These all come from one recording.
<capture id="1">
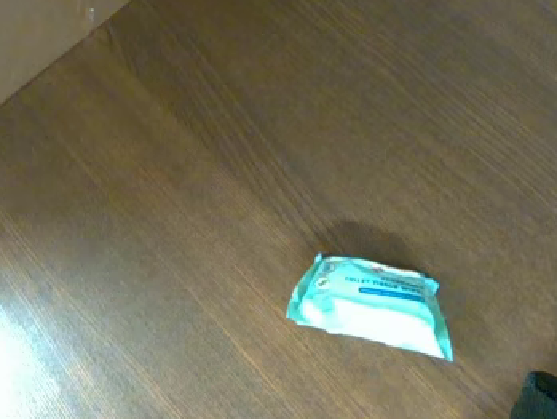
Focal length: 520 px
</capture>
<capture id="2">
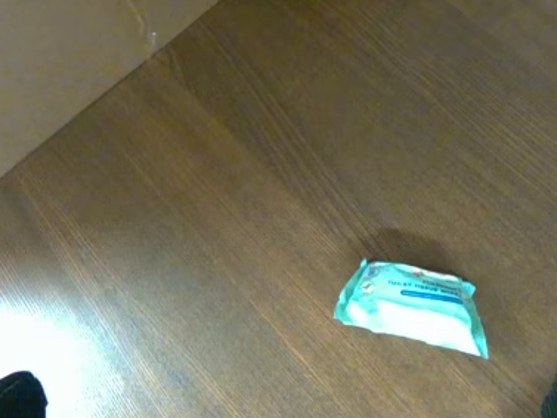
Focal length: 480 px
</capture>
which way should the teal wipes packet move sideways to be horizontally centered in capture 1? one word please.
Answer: left
